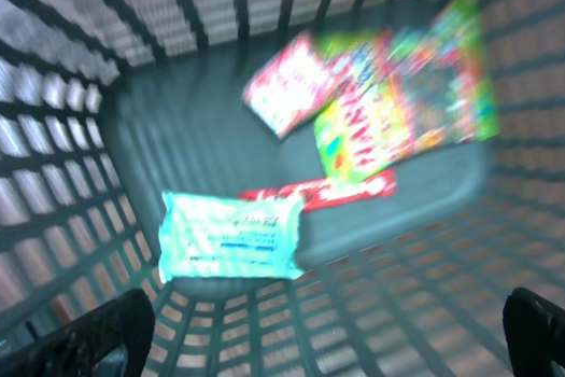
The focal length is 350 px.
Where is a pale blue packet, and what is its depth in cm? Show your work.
Location: (232, 237)
Edges: (158, 236), (298, 239)
Apparent size = √((298 - 158)² + (239 - 236)²) = 140 px
Physical size ≈ 12.6 cm
Distance from the camera = focal length × physical size / apparent size = 350 × 12.6 / 140 = 31.5 cm
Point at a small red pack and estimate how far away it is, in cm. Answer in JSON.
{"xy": [291, 84], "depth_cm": 30.4}
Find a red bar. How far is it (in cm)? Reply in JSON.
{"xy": [322, 191], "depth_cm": 34.0}
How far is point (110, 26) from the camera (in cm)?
24.2
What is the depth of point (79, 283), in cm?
22.1
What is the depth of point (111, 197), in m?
0.283
